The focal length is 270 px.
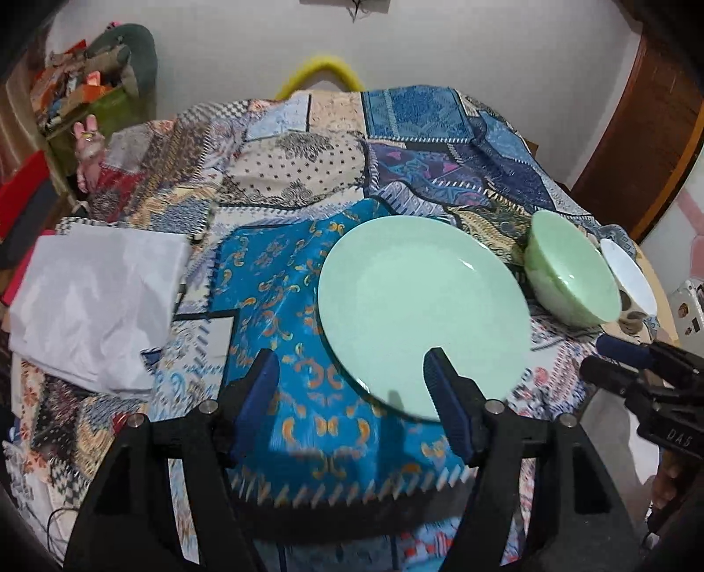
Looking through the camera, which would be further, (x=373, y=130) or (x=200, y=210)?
(x=373, y=130)

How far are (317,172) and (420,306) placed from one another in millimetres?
296

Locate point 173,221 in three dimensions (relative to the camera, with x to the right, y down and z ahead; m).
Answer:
(-0.324, -0.114, 0.401)

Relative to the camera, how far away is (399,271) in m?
0.23

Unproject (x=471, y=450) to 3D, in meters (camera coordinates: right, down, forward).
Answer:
(0.034, 0.047, 0.060)

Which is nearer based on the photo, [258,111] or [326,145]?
[326,145]

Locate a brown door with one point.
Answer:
(637,145)

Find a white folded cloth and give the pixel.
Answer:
[97,303]

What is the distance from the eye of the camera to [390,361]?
17.5 centimetres

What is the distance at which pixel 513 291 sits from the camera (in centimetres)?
22.1

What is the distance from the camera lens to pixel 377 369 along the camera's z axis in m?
0.17

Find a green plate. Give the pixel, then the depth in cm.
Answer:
(422,317), 20.4 cm

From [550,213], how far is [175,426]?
35.4 cm

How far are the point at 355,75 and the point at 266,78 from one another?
44.8 cm

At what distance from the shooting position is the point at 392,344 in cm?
18.5

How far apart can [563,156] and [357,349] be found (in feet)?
7.94

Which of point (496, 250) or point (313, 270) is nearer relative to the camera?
point (313, 270)

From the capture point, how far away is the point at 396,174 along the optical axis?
35.8 centimetres

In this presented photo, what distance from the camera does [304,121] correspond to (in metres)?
0.50

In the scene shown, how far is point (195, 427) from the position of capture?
0.198ft
